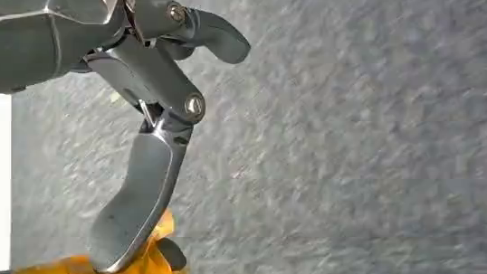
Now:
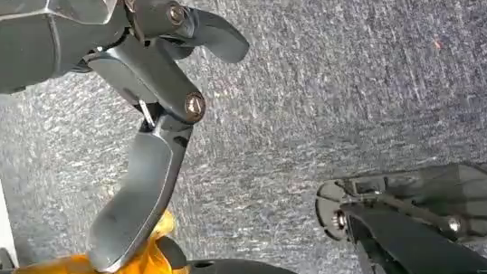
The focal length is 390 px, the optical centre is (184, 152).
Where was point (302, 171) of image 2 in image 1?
[310, 268]
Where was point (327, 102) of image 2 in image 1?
[343, 203]
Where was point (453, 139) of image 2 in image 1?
[471, 267]
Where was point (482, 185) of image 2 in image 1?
out of view
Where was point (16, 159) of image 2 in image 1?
[31, 198]
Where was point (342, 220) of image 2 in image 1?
out of view
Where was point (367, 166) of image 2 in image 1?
out of view
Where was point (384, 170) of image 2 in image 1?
out of view
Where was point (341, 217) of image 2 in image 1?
out of view
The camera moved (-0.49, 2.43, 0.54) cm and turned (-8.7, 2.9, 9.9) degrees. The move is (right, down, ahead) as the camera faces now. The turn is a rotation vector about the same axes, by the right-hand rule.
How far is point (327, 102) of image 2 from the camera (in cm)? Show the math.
Match in image 1: (343, 203)
Lens distortion: small
Corrected for the turn = (343, 203) rotated by (8.7, -2.9, -9.9) degrees = (321, 118)
Parallax in y = 118 - 102 = 16 px
Pixels from centre = 118 - 152 = -34 px
Depth = (focal length · move down - pixels from centre · move ahead) / parallax = (390 · 2.43 - (-34) · 0.54) / 16 = (947.7 - (-18.36)) / 16 = 966.06 / 16 = 60.4 cm
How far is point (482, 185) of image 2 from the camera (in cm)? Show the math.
Match in image 1: out of view, so can't triangulate
Depth ≈ 48.3 cm
